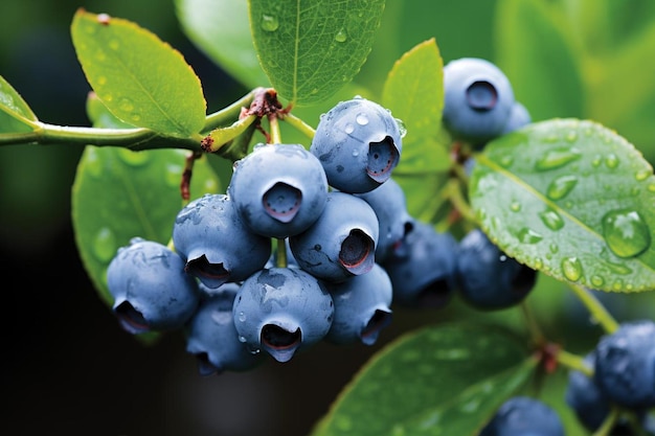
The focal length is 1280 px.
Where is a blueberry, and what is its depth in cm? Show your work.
Pixel: (281, 312)
Endpoints: (233, 317), (333, 305)
Size in the image = √((333 − 233)² + (317 − 305)²) = 101 px
True size ≈ 1.4 cm
Distance from the camera = focal length × true size ÷ size in the image = 1280 × 1.4 ÷ 101 = 17.7 cm
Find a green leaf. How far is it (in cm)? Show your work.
Pixel: (127, 197)
Endpoints: (81, 257), (168, 148)
Size in the image = √((168 − 81)² + (257 − 148)²) = 139 px
True size ≈ 2.5 cm
Distance from the camera = focal length × true size ÷ size in the image = 1280 × 2.5 ÷ 139 = 23.0 cm
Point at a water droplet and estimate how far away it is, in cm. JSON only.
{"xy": [626, 232], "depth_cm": 19.2}
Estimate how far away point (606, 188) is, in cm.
19.8
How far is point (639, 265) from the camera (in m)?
0.190
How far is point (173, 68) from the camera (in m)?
0.176
